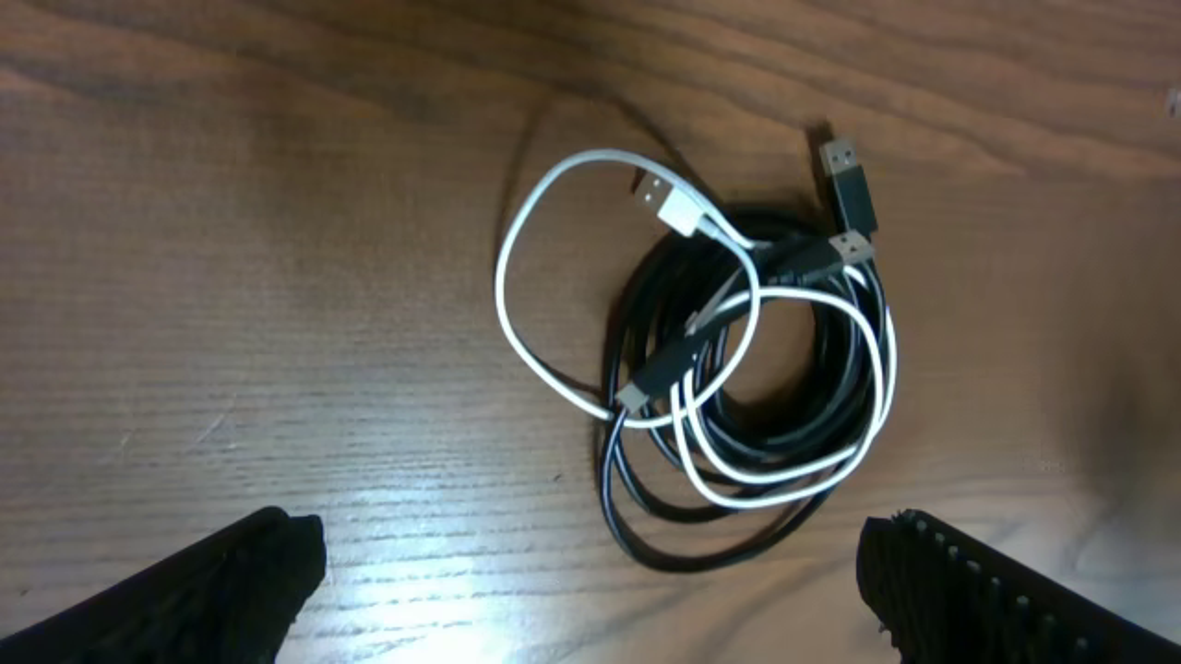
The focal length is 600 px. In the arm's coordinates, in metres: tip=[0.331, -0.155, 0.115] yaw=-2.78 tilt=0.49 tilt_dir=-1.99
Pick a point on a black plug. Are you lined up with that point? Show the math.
Black plug: pixel (846, 181)
Going straight down, the gripper lands at: (466, 390)
Gap right in the picture ≈ 0.144 m
Gap up in the picture ≈ 0.078 m
Picture right, in the arm's axes = (cos(yaw), sin(yaw)) = (cos(-2.78), sin(-2.78)) = (-0.935, -0.354)
Picture up, in the arm's axes = (-sin(yaw), cos(yaw)) = (0.354, -0.935)
Move = gap right × picture right + gap up × picture up = 0.144 × (-0.935, -0.354) + 0.078 × (0.354, -0.935) = (-0.107, -0.124) m
New position = tip + move = (0.331, -0.155) + (-0.107, -0.124) = (0.224, -0.279) m
Length of the move = √((-0.107)² + (-0.124)²) = 0.164 m
Lined up (within 0.02 m)? 0.164 ≥ 0.02, so no
